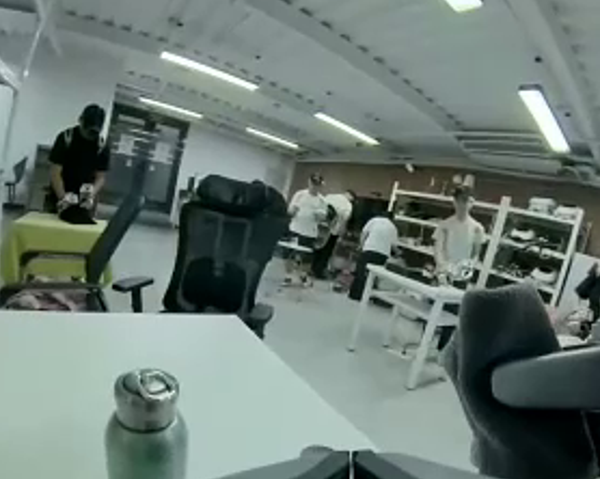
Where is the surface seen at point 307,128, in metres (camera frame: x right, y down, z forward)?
(0.110, -2.004, 5.862)

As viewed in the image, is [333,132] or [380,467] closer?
[380,467]

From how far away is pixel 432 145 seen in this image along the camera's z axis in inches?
191.99

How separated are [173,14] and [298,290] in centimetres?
371.5

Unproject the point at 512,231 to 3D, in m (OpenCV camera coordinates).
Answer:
(2.714, -0.170, 3.694)

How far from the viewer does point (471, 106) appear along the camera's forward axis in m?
3.607

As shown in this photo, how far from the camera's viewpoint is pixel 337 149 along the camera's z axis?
5.860 m

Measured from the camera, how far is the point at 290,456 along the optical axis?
35.7cm

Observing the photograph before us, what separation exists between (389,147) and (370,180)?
642 mm

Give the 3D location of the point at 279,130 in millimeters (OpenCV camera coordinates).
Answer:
(-392, -1989, 5972)

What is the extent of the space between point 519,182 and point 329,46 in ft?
10.221

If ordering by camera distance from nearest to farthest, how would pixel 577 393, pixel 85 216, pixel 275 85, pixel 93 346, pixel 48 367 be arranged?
pixel 577 393, pixel 48 367, pixel 93 346, pixel 85 216, pixel 275 85

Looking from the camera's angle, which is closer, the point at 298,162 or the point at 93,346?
the point at 93,346

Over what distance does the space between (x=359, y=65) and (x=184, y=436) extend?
371.7 cm

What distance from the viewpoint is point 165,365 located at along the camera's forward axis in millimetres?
520

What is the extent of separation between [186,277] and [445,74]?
3.263 m

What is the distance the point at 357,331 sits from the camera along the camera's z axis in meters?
2.747

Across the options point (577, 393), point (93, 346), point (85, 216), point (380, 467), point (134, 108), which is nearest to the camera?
point (380, 467)

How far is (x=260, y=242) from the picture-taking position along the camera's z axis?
5.313ft

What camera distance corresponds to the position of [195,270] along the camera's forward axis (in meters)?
1.620

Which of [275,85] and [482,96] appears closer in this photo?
[482,96]

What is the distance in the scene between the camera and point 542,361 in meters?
0.125

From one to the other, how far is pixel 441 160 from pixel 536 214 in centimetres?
176.0
